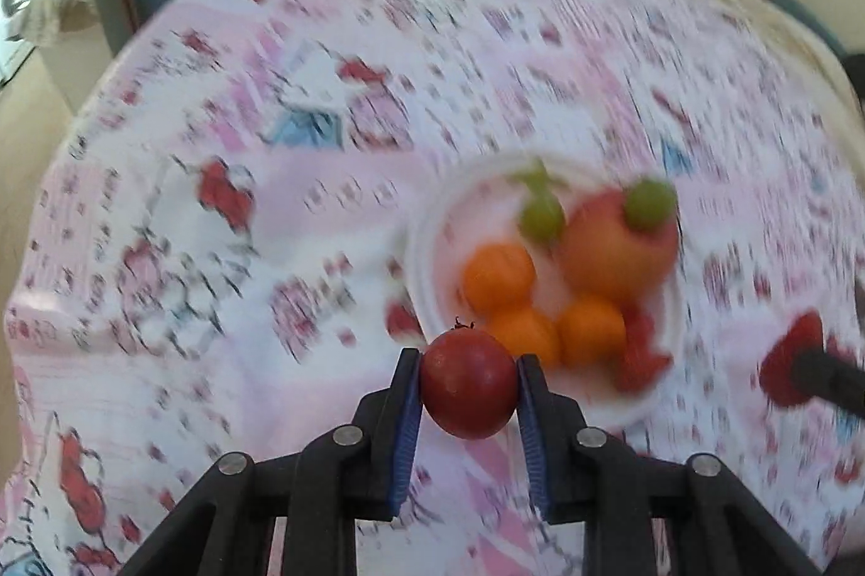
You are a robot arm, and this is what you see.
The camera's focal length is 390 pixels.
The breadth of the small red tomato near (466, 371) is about 2.9 cm.
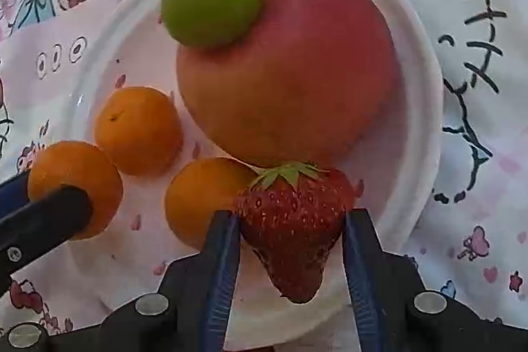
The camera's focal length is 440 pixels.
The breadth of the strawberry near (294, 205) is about 3.0 cm.
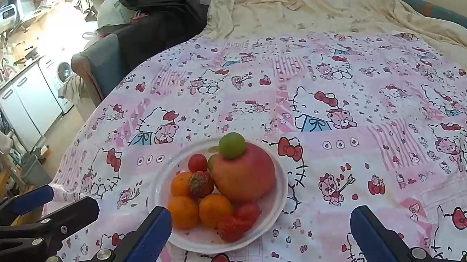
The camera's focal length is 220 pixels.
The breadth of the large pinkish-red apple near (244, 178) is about 7.9 cm.
